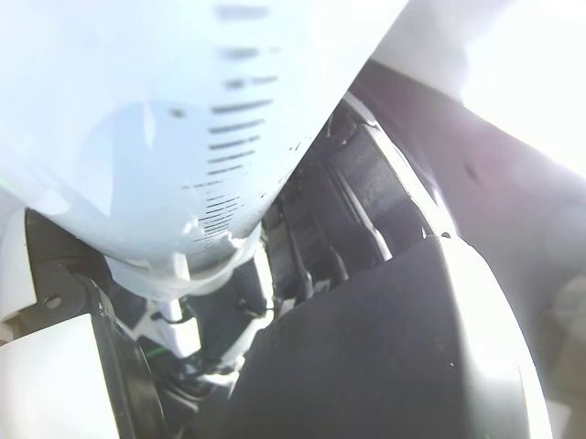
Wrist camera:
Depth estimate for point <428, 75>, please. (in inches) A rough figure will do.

17 in

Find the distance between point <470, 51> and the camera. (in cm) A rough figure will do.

38 cm

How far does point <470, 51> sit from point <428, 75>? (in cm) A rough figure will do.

6 cm

